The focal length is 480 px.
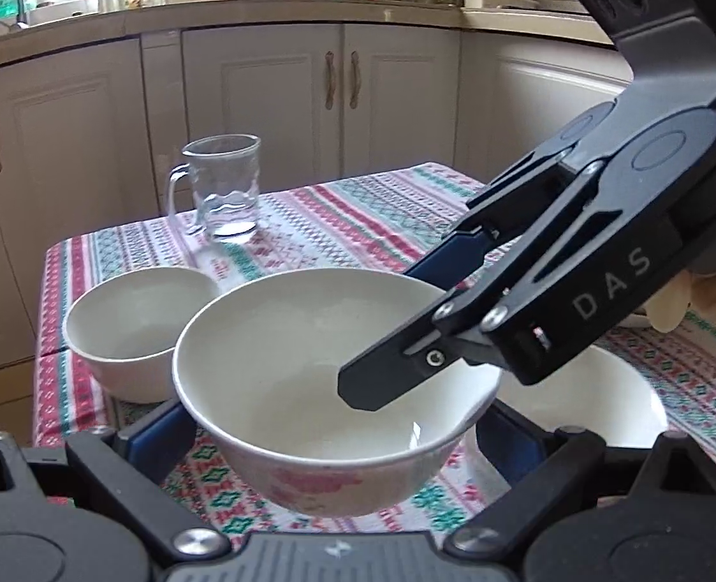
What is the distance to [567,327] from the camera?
8.7 cm

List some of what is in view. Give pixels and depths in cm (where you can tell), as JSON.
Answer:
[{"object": "tablecloth", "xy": [343, 218], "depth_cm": 52.5}, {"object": "lifted bowl", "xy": [305, 358], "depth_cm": 18.9}, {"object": "glass mug", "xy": [222, 193]}, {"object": "smaller bowl", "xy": [133, 333], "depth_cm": 30.7}]

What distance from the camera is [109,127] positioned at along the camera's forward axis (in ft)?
2.764

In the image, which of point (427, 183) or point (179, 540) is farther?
point (427, 183)

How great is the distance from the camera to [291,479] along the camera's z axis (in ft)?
0.362

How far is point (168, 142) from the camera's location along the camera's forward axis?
3.040 feet

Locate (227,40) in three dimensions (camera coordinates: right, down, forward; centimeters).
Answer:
(-27.2, -53.4, 88.5)

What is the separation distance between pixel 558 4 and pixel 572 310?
170.1 centimetres

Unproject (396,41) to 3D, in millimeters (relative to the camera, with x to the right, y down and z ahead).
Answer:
(103, -627, 1076)

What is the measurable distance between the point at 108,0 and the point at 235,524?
138.0cm

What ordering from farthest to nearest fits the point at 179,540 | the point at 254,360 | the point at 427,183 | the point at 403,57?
the point at 403,57
the point at 427,183
the point at 254,360
the point at 179,540

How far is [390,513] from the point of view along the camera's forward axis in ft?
0.717

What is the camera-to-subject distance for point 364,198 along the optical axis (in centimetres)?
58.5

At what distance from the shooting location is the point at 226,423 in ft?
0.500

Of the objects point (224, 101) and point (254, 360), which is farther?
point (224, 101)

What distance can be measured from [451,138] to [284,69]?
0.546 m

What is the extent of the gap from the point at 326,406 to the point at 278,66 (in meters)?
0.979

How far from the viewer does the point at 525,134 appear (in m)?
1.092
